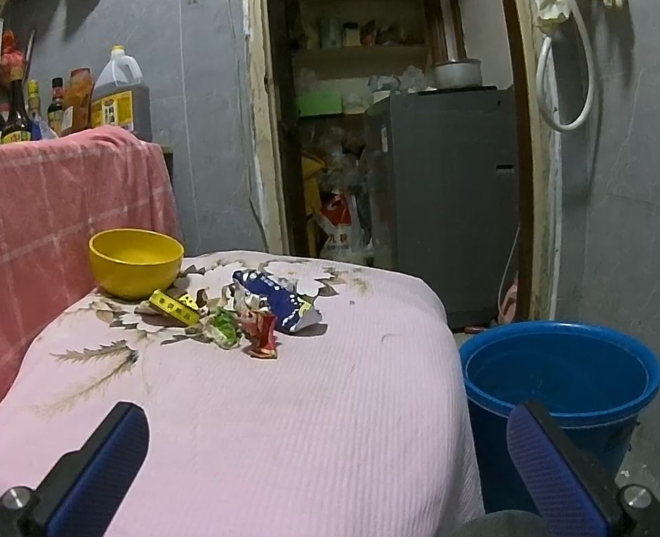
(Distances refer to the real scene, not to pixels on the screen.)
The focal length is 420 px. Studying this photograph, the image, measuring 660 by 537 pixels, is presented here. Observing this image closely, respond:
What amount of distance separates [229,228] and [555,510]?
3.244 ft

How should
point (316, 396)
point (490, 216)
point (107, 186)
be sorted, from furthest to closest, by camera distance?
1. point (490, 216)
2. point (107, 186)
3. point (316, 396)

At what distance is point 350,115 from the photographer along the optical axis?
2.062m

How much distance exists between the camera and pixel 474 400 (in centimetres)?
41.1

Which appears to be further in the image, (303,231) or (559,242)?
(303,231)

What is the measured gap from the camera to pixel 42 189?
17.88 inches

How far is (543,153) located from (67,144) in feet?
3.464

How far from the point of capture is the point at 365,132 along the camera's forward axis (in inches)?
68.29

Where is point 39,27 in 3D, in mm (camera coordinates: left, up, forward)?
(826, 708, 840)

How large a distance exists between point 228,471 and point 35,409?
0.205 metres

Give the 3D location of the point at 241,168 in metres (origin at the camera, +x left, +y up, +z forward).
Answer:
(0.211, 0.242, 0.972)

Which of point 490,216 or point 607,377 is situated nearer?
point 607,377

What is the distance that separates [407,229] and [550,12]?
0.836 metres

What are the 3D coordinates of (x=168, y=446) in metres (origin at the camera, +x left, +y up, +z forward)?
(0.111, -0.121, 0.254)

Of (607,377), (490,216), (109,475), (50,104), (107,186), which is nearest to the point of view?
(109,475)

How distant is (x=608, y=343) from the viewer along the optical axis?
1.609 ft

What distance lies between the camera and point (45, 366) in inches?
13.52

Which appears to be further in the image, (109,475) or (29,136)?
(29,136)

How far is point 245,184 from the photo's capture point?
983 mm

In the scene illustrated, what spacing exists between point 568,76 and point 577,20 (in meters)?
0.179

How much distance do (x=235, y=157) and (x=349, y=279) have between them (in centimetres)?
55.0

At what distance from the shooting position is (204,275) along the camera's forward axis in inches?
23.85

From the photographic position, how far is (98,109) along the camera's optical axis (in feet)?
2.549
